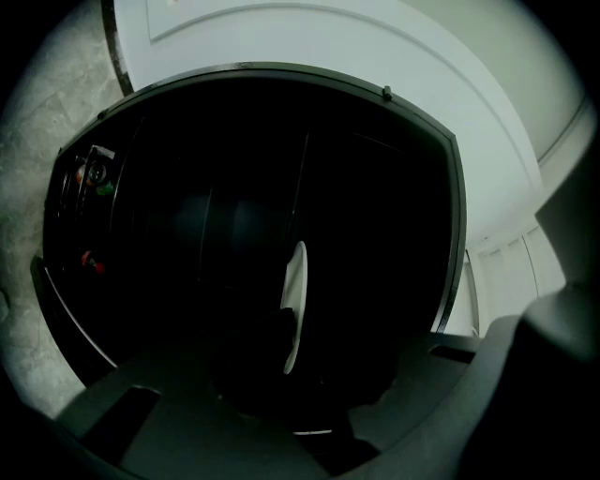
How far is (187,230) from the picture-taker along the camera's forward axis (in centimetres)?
30.3

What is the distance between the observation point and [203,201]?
0.30 meters

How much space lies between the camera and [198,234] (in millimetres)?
308

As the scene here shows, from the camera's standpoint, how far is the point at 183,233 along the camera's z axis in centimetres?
30.3

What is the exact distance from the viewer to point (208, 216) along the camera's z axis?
1.011ft

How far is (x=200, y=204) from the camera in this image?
30.3 centimetres

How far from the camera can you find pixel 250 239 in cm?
32.1
